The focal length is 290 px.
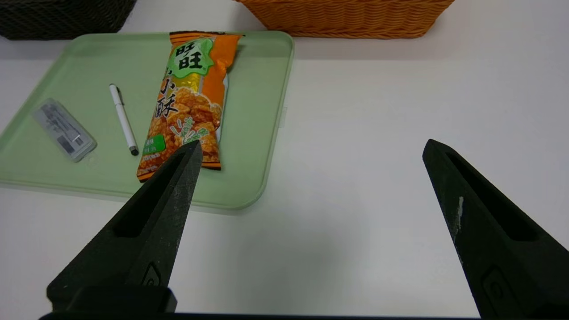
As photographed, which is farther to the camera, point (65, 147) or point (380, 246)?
point (65, 147)

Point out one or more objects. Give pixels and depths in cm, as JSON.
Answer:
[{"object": "long orange snack bag", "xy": [186, 101], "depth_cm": 31.3}]

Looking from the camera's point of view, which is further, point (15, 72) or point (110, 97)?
point (15, 72)

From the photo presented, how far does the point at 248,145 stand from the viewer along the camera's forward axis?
334 millimetres

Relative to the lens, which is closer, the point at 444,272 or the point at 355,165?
the point at 444,272

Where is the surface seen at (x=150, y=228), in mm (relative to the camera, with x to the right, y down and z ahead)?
(-34, 18, 74)

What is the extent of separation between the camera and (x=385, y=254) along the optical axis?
25.8 cm

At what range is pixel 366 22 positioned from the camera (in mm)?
364

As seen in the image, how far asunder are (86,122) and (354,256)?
38.2 centimetres

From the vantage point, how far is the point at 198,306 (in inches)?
10.26

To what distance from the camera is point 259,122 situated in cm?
34.8

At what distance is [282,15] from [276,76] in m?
0.077

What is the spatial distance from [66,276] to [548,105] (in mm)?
416

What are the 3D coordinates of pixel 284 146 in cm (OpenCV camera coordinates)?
(0.0, -1.6, 32.9)

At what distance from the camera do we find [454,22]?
15.08 inches

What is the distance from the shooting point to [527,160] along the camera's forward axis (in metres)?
0.279

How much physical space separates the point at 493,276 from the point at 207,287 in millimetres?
247

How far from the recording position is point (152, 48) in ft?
1.473
